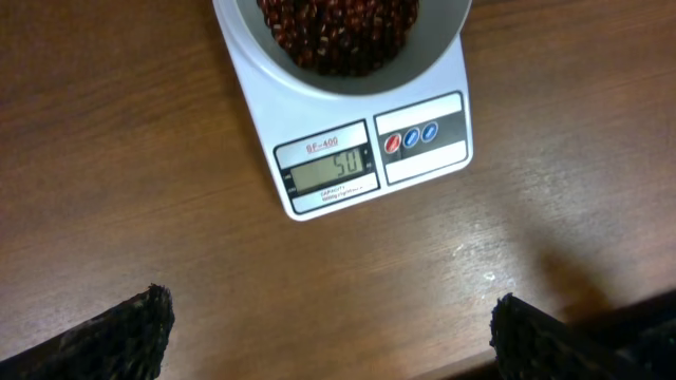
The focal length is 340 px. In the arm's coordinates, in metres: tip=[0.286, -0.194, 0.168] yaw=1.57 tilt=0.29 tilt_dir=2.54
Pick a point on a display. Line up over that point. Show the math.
Display: at (341, 165)
Where the gripper would land: (301, 188)
Offset right in the image: about 0.029 m
Offset up in the image: about 0.017 m
Image right, in the arm's axes = (cos(yaw), sin(yaw)) = (cos(1.57), sin(1.57)) = (0.001, 1.000)
Image up, in the arm's axes = (-sin(yaw), cos(yaw)) = (-1.000, 0.001)
Move = offset right * image right + offset up * image up = 0.029 * (0.001, 1.000) + 0.017 * (-1.000, 0.001) = (-0.017, 0.029) m
Goal = tip + move = (0.286, -0.194) + (-0.017, 0.029) = (0.269, -0.165) m
Length of the move = sqrt((-0.017)^2 + 0.029^2) = 0.034 m
Already lined up (within 0.02 m)? 0.034 >= 0.02, so no
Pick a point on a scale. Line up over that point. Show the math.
Scale: at (362, 136)
Where the gripper would land: (301, 188)
Offset right in the image: about 0.044 m
Offset up in the image: about 0.038 m
Image right, in the arm's axes = (cos(yaw), sin(yaw)) = (cos(1.57), sin(1.57)) = (0.001, 1.000)
Image up, in the arm's axes = (-sin(yaw), cos(yaw)) = (-1.000, 0.001)
Move = offset right * image right + offset up * image up = 0.044 * (0.001, 1.000) + 0.038 * (-1.000, 0.001) = (-0.038, 0.044) m
Goal = tip + move = (0.286, -0.194) + (-0.038, 0.044) = (0.248, -0.150) m
Length of the move = sqrt((-0.038)^2 + 0.044^2) = 0.058 m
Already lined up (within 0.02 m)? 0.058 >= 0.02, so no
